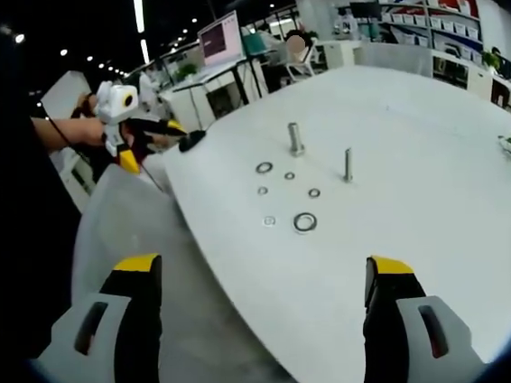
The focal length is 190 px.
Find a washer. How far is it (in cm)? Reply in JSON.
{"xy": [305, 221], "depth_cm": 25.8}
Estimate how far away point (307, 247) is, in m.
0.227
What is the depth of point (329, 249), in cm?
21.4
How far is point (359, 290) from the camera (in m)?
0.160
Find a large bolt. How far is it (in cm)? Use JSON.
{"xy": [297, 148], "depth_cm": 37.3}
